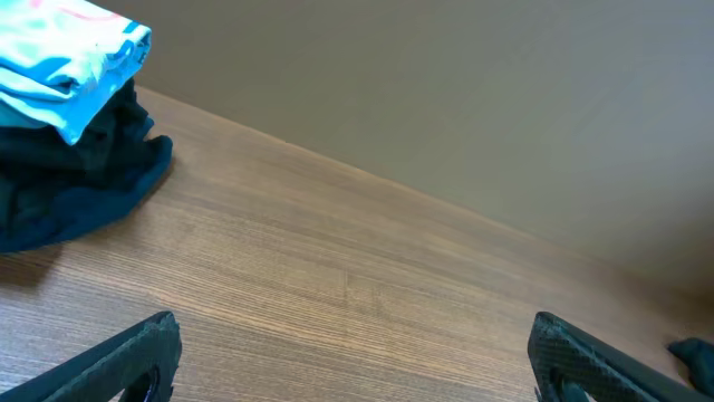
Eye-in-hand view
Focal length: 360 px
**Question:** How far is the spot at pixel column 41, row 158 from where the picture was taken (cm)? Leave out the unit.
**Answer:** 25.0

**Question:** If I'm looking through this camera, how far away is the spot at pixel column 306, row 345 (cm)? Leave out the unit.
**Answer:** 29.4

**Question:** how far the spot at pixel column 306, row 345 from the spot at pixel column 376, row 74
Report lengths in cm. Leave out the unit.
**Answer:** 41.1

